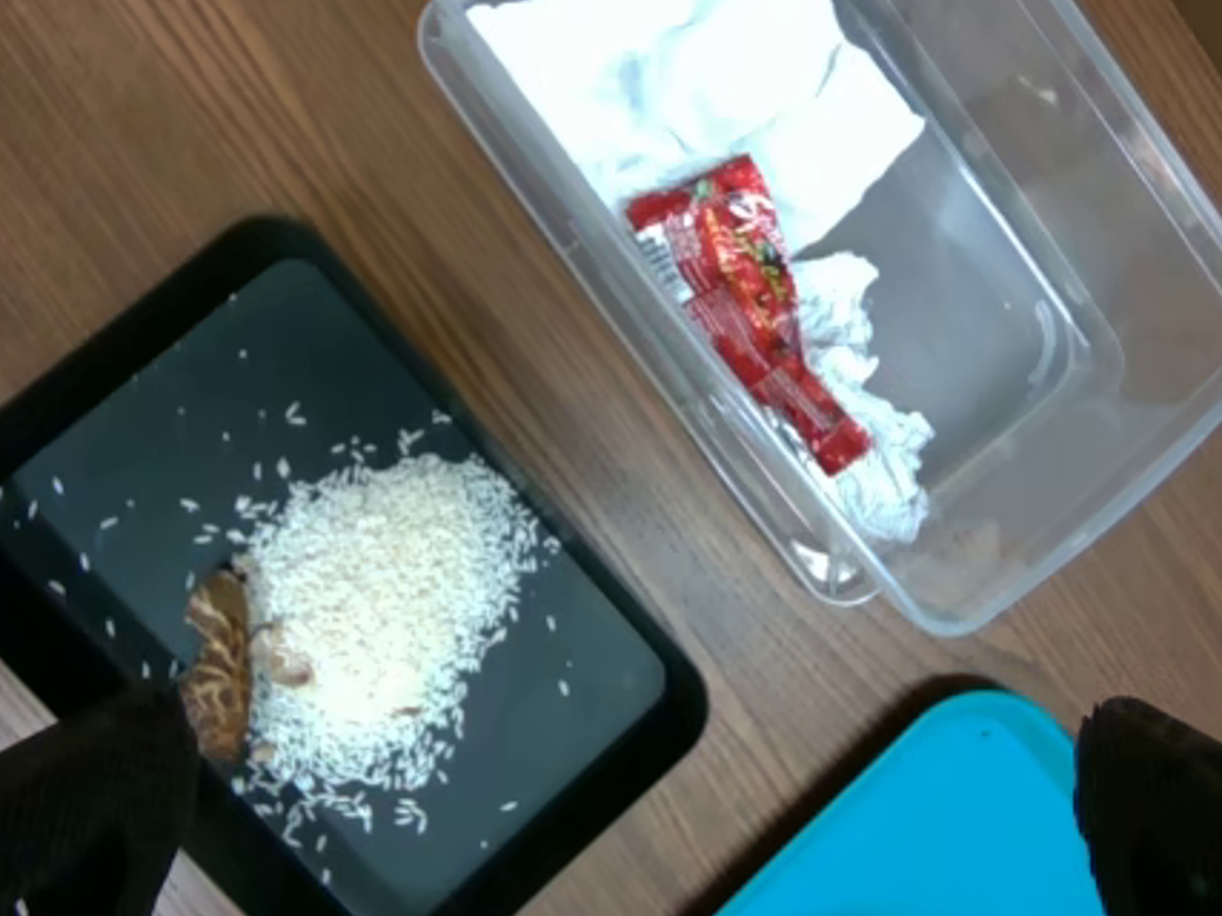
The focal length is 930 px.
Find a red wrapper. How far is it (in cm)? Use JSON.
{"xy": [745, 304], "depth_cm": 38.1}
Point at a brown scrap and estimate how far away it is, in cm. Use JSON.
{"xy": [227, 659], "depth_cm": 36.0}
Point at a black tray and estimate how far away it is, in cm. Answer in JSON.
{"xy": [38, 508], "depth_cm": 36.6}
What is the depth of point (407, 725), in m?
0.386
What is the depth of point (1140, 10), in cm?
45.8
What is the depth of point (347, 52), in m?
0.394
